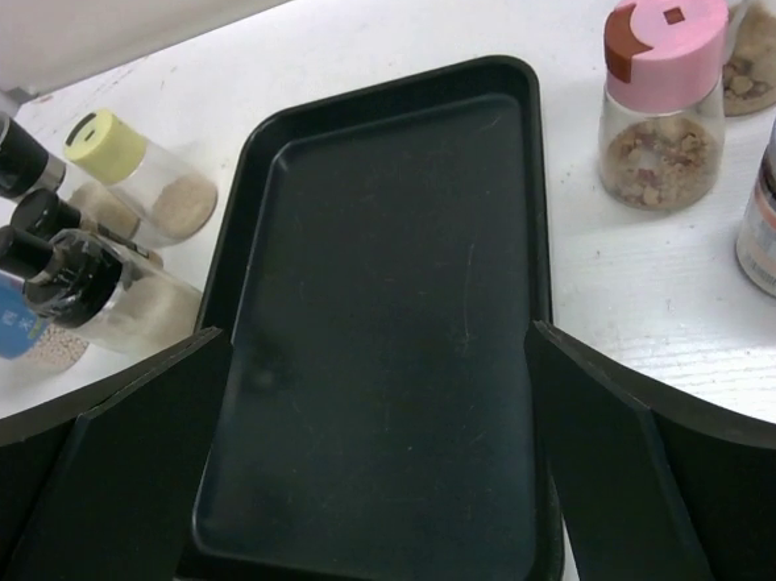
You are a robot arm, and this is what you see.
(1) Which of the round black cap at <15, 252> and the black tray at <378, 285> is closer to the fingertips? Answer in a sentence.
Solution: It's the black tray.
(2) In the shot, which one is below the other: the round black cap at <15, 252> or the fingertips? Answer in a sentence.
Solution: The fingertips appear below the round black cap at <15, 252> in the shot.
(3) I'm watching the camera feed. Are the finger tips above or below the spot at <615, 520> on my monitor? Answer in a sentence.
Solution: In the picture, the finger tips are above the spot at <615, 520>.
